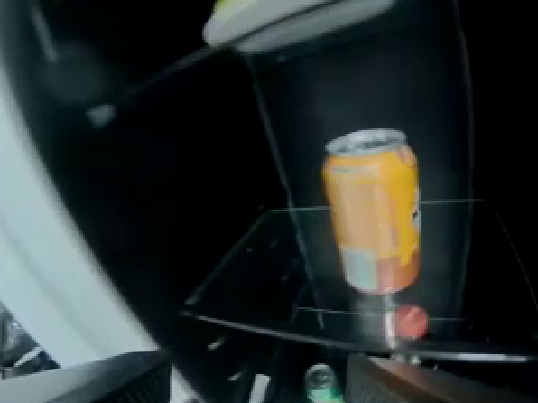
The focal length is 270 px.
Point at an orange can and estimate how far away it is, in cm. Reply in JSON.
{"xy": [372, 214], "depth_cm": 17.8}
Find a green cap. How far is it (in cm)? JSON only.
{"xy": [324, 391], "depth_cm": 44.4}
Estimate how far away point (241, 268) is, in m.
0.351
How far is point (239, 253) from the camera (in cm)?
36.1
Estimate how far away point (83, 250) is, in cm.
20.4
